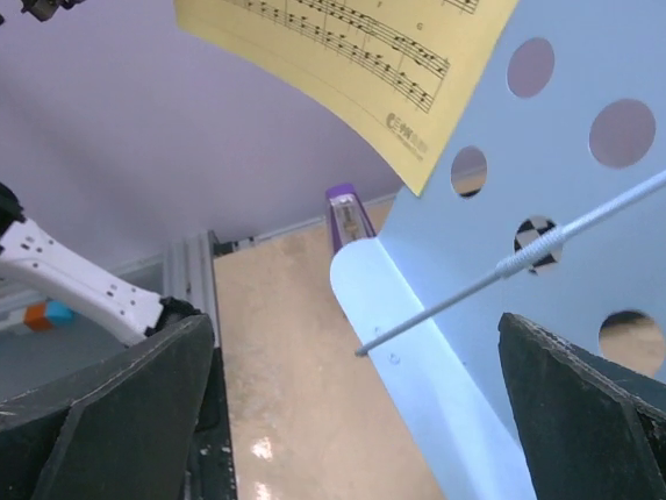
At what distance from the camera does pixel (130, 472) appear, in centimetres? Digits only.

9.7

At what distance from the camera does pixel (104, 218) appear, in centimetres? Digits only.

89.9

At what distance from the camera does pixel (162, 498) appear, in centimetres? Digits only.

11.2

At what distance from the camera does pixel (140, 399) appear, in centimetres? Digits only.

10.1

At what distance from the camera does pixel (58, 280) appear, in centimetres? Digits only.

60.1

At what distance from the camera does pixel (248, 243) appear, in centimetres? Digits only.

97.0

